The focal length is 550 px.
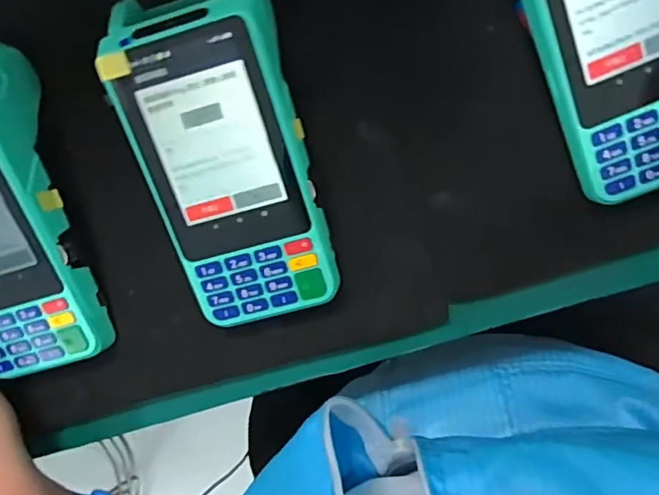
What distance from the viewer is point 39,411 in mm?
325

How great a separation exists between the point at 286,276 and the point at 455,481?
0.127m

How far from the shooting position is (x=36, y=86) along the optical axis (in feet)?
1.024

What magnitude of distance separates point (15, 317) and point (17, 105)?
0.361 ft

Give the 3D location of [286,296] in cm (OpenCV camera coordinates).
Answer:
(-2.2, 2.6, 28.3)

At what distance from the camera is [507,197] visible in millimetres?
290

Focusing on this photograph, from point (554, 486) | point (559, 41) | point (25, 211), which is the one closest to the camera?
point (554, 486)

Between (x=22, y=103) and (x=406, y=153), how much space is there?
0.661 feet

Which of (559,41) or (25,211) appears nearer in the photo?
(559,41)

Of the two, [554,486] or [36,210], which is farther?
[36,210]

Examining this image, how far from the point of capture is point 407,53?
29.3cm

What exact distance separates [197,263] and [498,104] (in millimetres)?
179

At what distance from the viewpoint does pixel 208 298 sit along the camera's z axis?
285 millimetres

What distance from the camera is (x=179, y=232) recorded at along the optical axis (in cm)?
27.6

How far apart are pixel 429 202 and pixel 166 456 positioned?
1.103 m

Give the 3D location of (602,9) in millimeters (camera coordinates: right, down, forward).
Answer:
(117, -101, 229)

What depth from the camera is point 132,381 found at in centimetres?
33.3

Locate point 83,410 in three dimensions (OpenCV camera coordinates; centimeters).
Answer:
(-14.5, 9.7, 33.0)

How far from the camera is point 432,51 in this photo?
0.293m

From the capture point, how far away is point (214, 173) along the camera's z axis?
267 mm

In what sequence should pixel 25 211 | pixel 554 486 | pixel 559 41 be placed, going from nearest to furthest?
pixel 554 486 < pixel 559 41 < pixel 25 211

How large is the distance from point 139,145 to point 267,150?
0.059m

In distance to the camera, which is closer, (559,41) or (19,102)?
(559,41)
